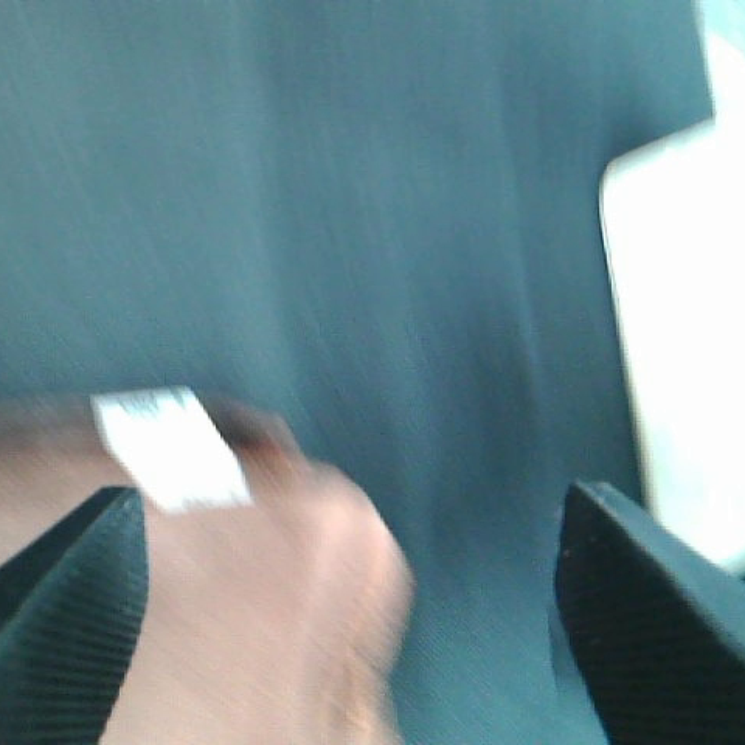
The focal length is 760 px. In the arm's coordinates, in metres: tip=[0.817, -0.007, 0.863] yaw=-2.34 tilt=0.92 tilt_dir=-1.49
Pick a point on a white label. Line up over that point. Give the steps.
White label: at (169, 446)
Going straight down, the gripper lands at: (33, 545)
Offset right in the picture ≈ 0.039 m
Offset up in the picture ≈ 0.031 m
Picture right, in the arm's axes = (cos(yaw), sin(yaw)) = (cos(-2.34), sin(-2.34)) = (-0.696, -0.718)
Picture up, in the arm's axes = (-sin(yaw), cos(yaw)) = (0.718, -0.696)
Move = offset right × picture right + offset up × picture up = 0.039 × (-0.696, -0.718) + 0.031 × (0.718, -0.696) = (-0.005, -0.050) m
Goal = tip + move = (0.817, -0.007) + (-0.005, -0.050) = (0.812, -0.057) m
Length of the move = √((-0.005)² + (-0.050)²) = 0.050 m
Already lined up (within 0.02 m)? 0.050 ≥ 0.02, so no
